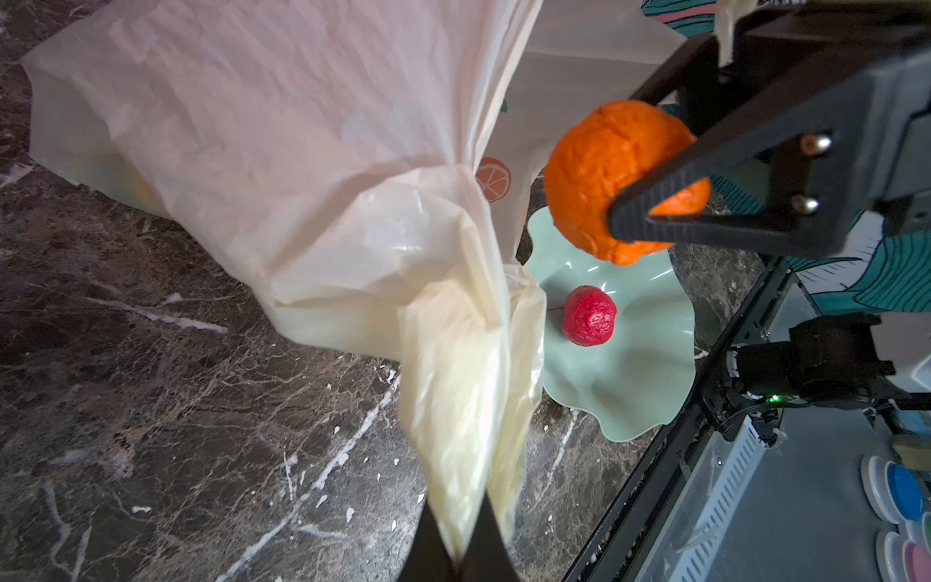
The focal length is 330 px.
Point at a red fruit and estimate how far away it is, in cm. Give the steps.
Location: (589, 310)
Endpoints: (583, 345), (594, 287)
Size in pixels = sqrt((594 - 583)^2 + (345 - 287)^2) = 59 px
Real size ≈ 5.5 cm
Distance = focal length * real size / size in pixels = 330 * 5.5 / 59 = 30.8 cm
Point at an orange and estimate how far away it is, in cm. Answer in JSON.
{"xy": [628, 136], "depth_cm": 12.2}
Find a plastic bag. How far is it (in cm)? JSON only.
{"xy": [286, 124], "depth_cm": 9.0}
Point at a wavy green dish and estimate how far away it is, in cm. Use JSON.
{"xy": [625, 380], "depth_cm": 34.7}
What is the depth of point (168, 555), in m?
0.20
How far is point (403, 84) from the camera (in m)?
0.10
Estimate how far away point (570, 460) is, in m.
0.32
